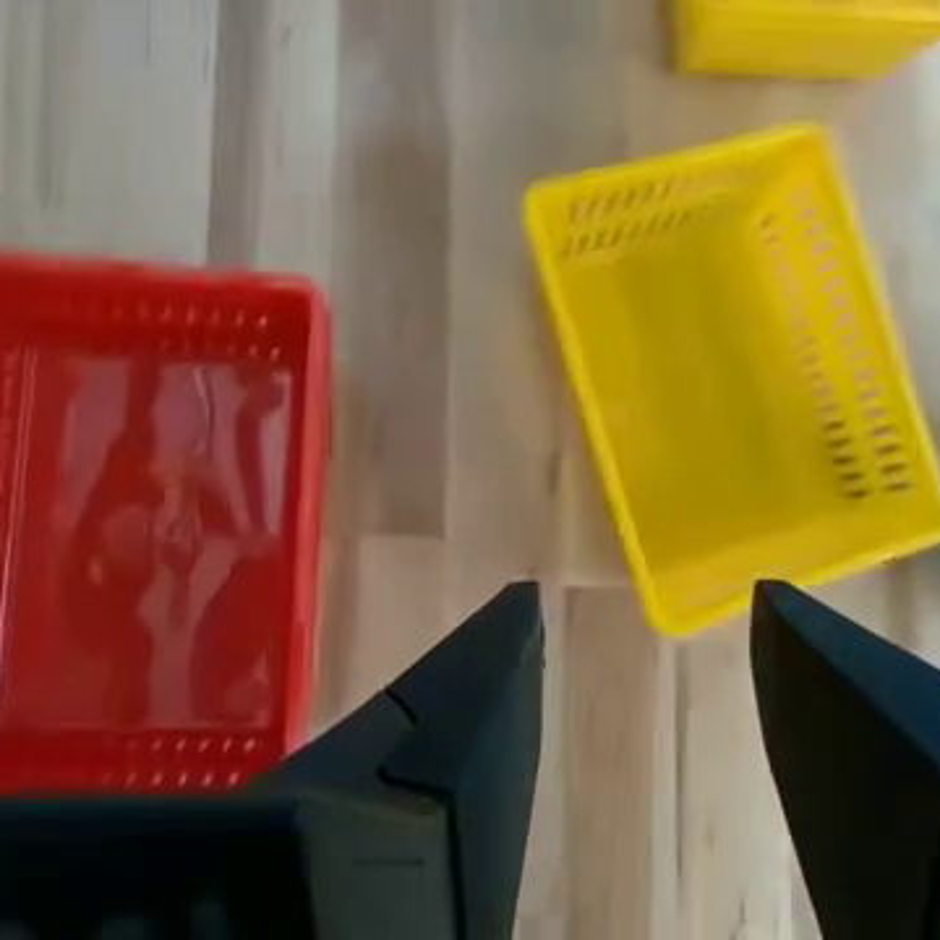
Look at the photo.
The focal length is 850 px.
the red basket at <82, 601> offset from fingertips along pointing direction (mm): 158
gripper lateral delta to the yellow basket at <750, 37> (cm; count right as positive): 6.0
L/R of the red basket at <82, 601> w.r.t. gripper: left
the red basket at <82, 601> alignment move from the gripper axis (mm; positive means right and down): -178, 87
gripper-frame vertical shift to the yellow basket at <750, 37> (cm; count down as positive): -10.0
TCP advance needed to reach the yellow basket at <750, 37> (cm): 27.7
